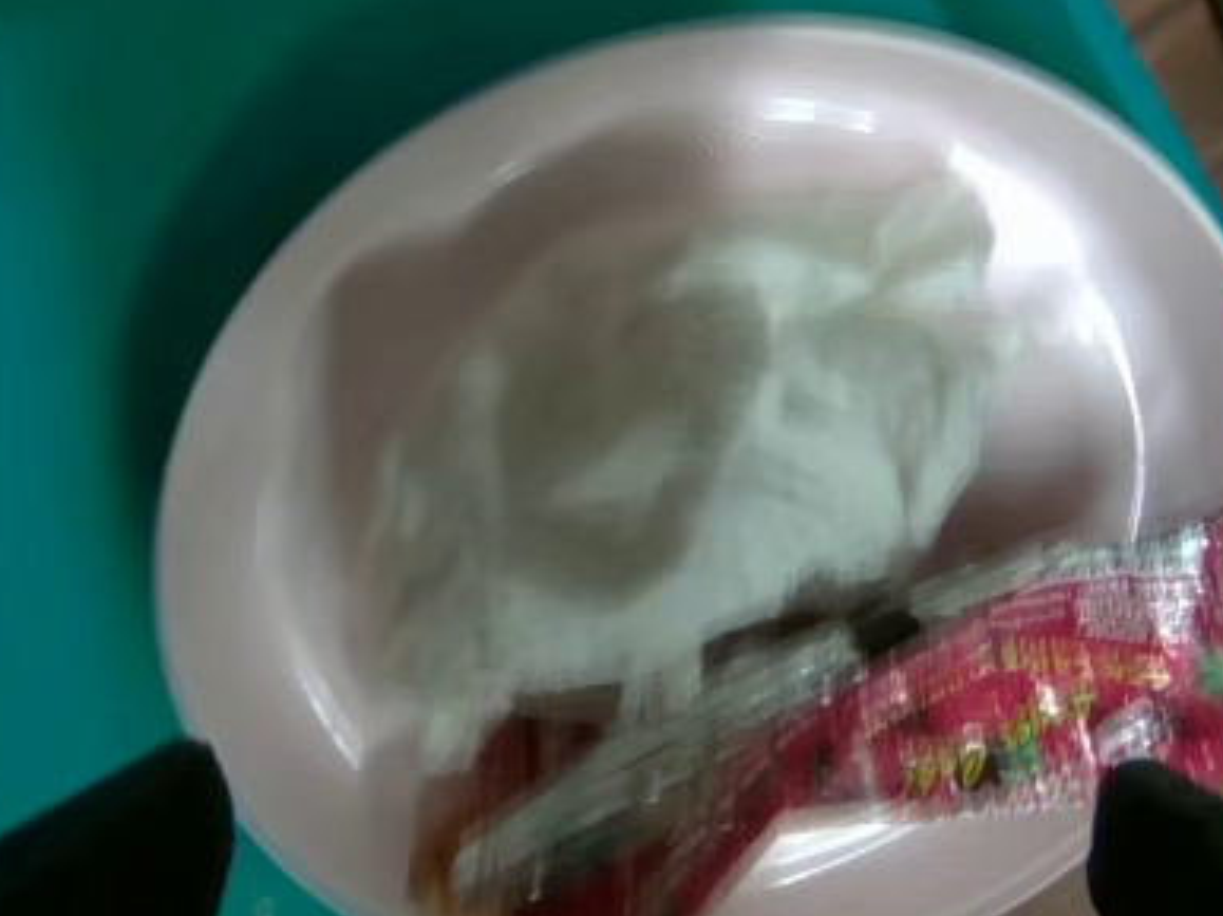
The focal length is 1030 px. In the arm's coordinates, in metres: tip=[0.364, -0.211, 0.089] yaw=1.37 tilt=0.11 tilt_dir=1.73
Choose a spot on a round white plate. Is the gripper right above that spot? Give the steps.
Round white plate: at (283, 619)
Spot straight below the gripper: (627, 565)
Offset right in the picture: about -0.055 m
Offset up in the picture: about -0.029 m
Picture right, in the arm's axes = (cos(yaw), sin(yaw)) = (cos(1.37), sin(1.37)) = (0.199, 0.980)
Picture up, in the arm's axes = (-sin(yaw), cos(yaw)) = (-0.980, 0.199)
Move = offset right * picture right + offset up * picture up = -0.055 * (0.199, 0.980) + (-0.029) * (-0.980, 0.199) = (0.017, -0.060) m
Target = tip + move = (0.364, -0.211) + (0.017, -0.060) = (0.381, -0.271) m
Length of the move = sqrt(0.017^2 + (-0.060)^2) = 0.062 m
Lined up (within 0.02 m)? 0.062 >= 0.02, so no
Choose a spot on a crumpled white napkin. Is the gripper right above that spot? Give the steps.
Crumpled white napkin: at (695, 461)
Spot straight below the gripper: (627, 565)
Offset right in the picture: about 0.009 m
Offset up in the picture: about 0.012 m
Picture right, in the arm's axes = (cos(yaw), sin(yaw)) = (cos(1.37), sin(1.37)) = (0.199, 0.980)
Picture up, in the arm's axes = (-sin(yaw), cos(yaw)) = (-0.980, 0.199)
Move = offset right * picture right + offset up * picture up = 0.009 * (0.199, 0.980) + 0.012 * (-0.980, 0.199) = (-0.010, 0.011) m
Target = tip + move = (0.364, -0.211) + (-0.010, 0.011) = (0.354, -0.200) m
Length of the move = sqrt((-0.010)^2 + 0.011^2) = 0.015 m
Lined up (within 0.02 m)? 0.015 < 0.02, so yes
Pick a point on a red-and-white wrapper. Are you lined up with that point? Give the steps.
Red-and-white wrapper: at (917, 730)
Spot straight below the gripper: (627, 565)
Offset right in the picture: about 0.051 m
Offset up in the picture: about -0.049 m
Picture right, in the arm's axes = (cos(yaw), sin(yaw)) = (cos(1.37), sin(1.37)) = (0.199, 0.980)
Picture up, in the arm's axes = (-sin(yaw), cos(yaw)) = (-0.980, 0.199)
Move = offset right * picture right + offset up * picture up = 0.051 * (0.199, 0.980) + (-0.049) * (-0.980, 0.199) = (0.058, 0.040) m
Target = tip + move = (0.364, -0.211) + (0.058, 0.040) = (0.422, -0.171) m
Length of the move = sqrt(0.058^2 + 0.040^2) = 0.070 m
Lined up (within 0.02 m)? 0.070 >= 0.02, so no
